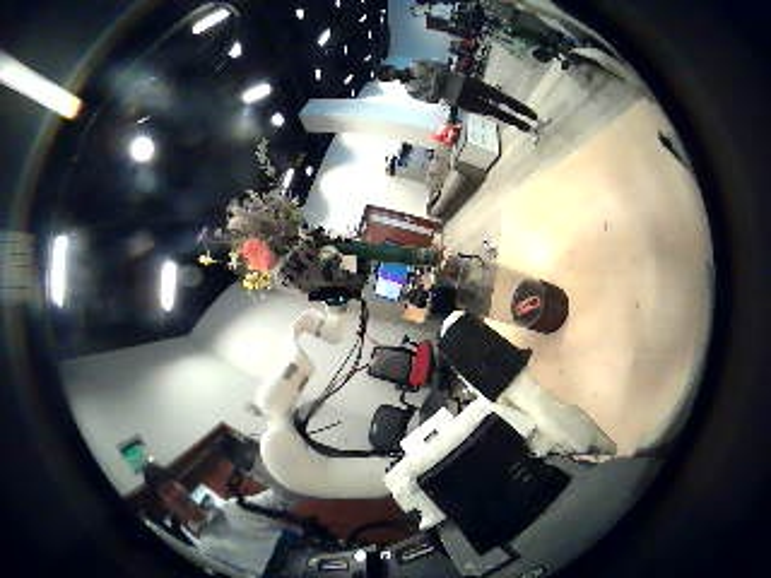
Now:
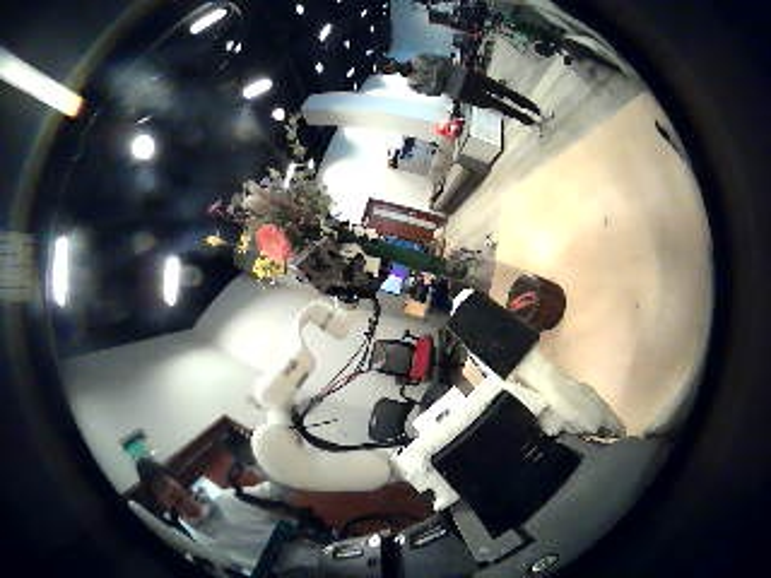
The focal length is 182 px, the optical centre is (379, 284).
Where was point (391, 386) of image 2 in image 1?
[391, 392]
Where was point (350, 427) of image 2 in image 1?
[350, 433]
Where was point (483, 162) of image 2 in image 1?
[480, 168]
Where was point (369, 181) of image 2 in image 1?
[367, 188]
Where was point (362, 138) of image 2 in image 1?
[360, 144]
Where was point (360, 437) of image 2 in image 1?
[360, 443]
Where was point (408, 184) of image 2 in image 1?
[405, 190]
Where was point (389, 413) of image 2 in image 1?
[389, 419]
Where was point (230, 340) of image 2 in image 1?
[228, 346]
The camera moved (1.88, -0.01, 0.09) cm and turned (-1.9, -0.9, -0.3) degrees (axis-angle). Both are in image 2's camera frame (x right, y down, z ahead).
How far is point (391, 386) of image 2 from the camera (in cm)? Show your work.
In image 1: (391, 392)
Lens distortion: too large to triangulate
Depth ≈ 205.6 cm
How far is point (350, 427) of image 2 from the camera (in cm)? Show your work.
In image 1: (350, 433)
Lens distortion: too large to triangulate
Depth ≈ 155.5 cm
